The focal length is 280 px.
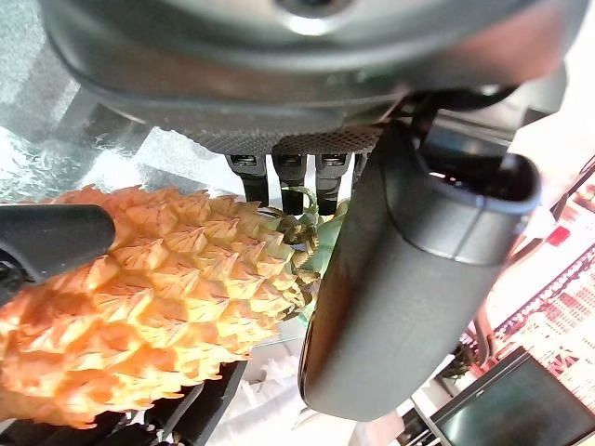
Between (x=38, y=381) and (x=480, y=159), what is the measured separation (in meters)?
0.137

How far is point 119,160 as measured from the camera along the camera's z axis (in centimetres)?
23.3

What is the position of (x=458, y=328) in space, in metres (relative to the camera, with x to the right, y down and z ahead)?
(0.034, 0.021, 0.064)

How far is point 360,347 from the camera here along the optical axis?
0.071 m

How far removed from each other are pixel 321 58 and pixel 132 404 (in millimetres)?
130

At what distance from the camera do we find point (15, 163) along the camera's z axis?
0.650 ft

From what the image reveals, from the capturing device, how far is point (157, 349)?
10.3 centimetres

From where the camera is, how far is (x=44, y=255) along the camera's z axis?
0.084 meters

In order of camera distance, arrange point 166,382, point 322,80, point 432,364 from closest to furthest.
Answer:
point 322,80, point 432,364, point 166,382

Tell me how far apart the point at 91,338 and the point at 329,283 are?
0.273 ft

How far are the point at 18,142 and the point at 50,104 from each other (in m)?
0.036

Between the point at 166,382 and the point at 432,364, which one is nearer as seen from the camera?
the point at 432,364

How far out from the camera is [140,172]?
25.0cm

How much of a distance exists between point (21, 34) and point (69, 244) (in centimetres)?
16.4

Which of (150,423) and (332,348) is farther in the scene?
(150,423)

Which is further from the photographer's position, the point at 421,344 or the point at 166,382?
the point at 166,382

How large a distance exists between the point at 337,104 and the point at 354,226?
2.7 centimetres

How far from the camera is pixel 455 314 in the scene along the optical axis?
0.199 ft

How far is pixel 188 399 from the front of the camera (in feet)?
0.470

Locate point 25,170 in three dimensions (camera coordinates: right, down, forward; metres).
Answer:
(-0.212, -0.048, 0.205)

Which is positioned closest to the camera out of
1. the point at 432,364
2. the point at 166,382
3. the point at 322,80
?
the point at 322,80

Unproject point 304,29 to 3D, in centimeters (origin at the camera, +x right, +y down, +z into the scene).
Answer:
(-0.1, -3.0, 4.1)

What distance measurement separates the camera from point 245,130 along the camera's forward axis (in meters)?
0.067
